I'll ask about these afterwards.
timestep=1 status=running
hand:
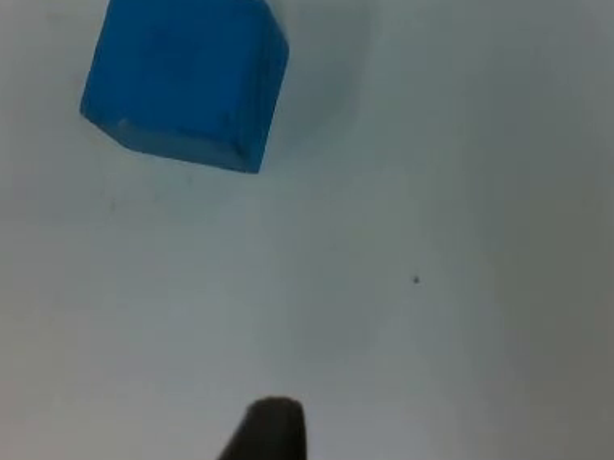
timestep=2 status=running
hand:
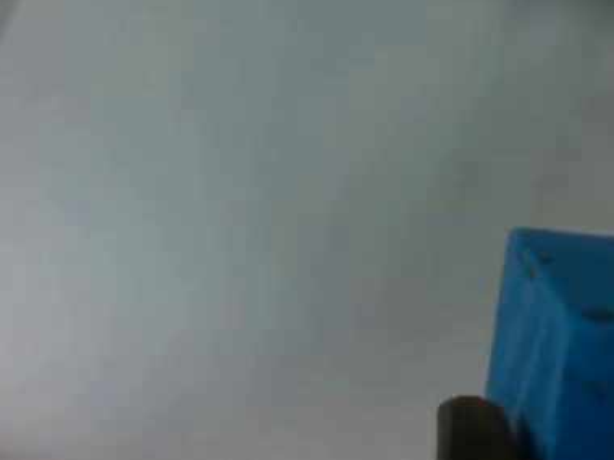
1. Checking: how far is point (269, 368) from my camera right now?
258 millimeters
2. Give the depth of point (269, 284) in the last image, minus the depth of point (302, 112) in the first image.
-91 millimeters
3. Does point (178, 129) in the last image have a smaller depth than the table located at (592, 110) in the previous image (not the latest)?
yes
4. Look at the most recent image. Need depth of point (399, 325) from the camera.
260 millimeters
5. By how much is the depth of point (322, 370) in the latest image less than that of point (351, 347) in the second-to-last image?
83 millimeters
